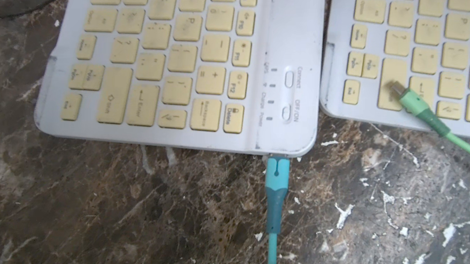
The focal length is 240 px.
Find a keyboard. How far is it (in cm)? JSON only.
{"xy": [185, 61], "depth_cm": 12.5}
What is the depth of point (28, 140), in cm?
16.2
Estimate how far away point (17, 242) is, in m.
0.158
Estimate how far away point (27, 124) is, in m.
0.163
